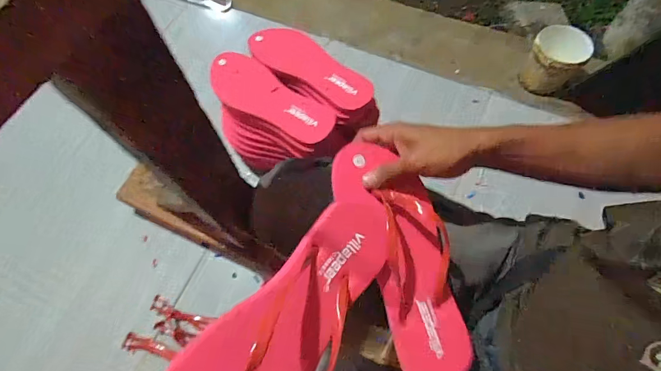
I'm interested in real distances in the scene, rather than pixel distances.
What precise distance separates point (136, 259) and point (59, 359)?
0.241 metres

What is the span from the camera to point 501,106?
2.656ft

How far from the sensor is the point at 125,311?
0.835 metres

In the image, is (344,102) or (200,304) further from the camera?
(200,304)

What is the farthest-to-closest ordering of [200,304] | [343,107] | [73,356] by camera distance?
1. [73,356]
2. [200,304]
3. [343,107]

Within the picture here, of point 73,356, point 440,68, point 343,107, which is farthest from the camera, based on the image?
point 440,68

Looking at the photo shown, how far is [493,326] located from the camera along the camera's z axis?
38.9cm

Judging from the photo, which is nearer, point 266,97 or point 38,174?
point 266,97

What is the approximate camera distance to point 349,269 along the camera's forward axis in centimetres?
32.8

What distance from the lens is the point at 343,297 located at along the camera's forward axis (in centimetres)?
31.8

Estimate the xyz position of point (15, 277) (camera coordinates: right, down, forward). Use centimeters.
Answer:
(-66.6, 19.4, 75.9)

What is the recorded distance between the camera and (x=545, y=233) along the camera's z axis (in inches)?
15.99

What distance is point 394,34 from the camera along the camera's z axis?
3.405ft

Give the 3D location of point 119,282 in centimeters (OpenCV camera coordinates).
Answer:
(-50.2, 23.0, 85.2)

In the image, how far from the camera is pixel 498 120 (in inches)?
32.76

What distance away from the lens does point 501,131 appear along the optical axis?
0.345 metres

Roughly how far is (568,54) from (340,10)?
0.630 meters

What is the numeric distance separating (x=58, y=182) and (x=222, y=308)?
0.510 metres

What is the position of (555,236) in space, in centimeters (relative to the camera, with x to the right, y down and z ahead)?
(25.0, 5.6, 39.7)

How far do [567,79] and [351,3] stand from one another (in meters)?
0.619

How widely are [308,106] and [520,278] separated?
39.4cm

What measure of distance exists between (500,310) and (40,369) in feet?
2.813

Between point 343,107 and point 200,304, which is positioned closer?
point 343,107
